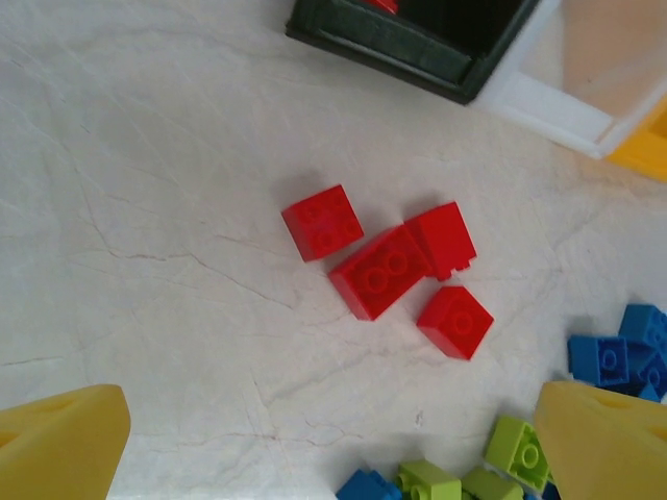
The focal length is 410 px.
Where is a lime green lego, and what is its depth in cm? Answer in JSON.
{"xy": [420, 479], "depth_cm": 21.6}
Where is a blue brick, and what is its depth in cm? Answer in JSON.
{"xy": [598, 358], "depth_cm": 27.7}
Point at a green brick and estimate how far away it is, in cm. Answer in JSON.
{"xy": [483, 484], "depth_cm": 24.2}
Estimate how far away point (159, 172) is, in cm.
20.3
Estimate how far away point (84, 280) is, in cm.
18.6
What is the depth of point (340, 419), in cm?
22.5
